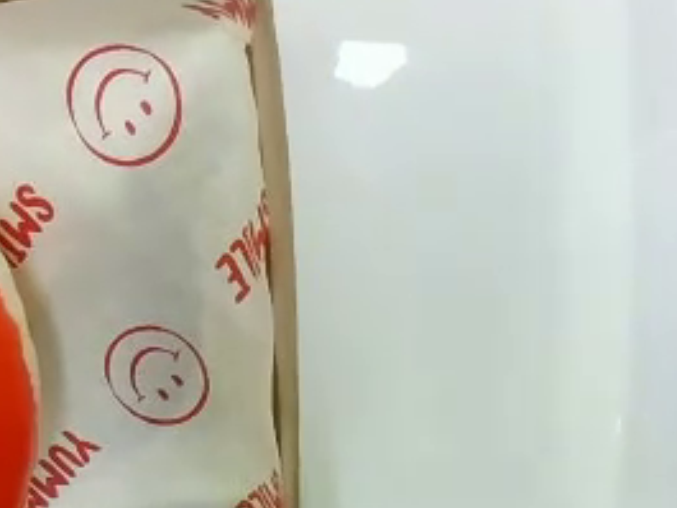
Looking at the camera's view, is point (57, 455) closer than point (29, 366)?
No

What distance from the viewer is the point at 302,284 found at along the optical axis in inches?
5.56

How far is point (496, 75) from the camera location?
13.5 centimetres

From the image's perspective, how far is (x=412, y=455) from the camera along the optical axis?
0.15m

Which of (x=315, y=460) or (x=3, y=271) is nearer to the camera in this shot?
(x=3, y=271)

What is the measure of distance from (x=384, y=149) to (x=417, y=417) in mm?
43

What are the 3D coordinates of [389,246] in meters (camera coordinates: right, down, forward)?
(0.008, -0.001, 0.141)

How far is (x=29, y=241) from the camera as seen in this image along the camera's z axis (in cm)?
13.7

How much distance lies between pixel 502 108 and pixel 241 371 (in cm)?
5.7

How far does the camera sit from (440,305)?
14.4cm

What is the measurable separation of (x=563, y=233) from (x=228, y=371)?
57 millimetres

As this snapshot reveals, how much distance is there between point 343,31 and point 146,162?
3.5 cm

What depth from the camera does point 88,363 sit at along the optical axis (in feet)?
0.47

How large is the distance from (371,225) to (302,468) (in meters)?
0.04

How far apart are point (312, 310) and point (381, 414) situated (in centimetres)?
2.1

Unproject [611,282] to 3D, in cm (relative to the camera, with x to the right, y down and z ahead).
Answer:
(4.4, 0.4, 14.3)

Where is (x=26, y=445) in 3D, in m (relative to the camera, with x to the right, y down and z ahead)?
(-0.044, 0.027, 0.124)

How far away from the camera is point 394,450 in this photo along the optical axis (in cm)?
14.9

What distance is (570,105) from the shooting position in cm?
13.7

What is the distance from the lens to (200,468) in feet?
0.49
